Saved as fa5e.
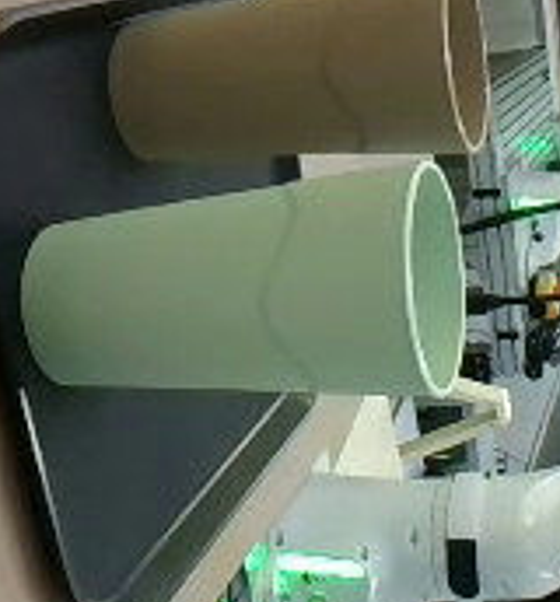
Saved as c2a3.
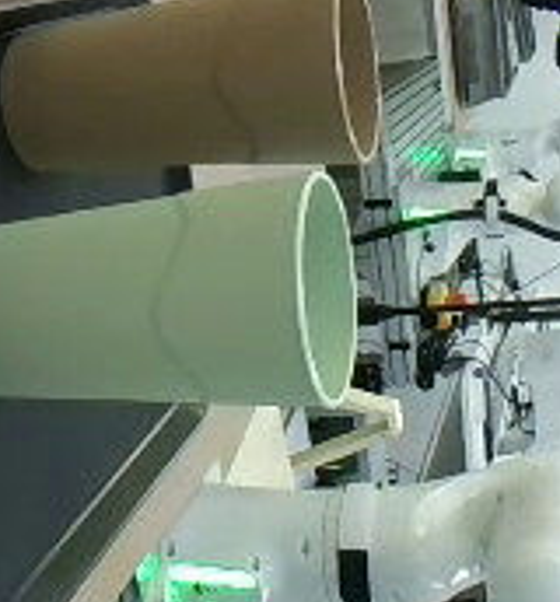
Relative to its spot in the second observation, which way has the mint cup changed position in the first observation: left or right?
right
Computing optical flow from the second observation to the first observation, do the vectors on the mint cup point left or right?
right
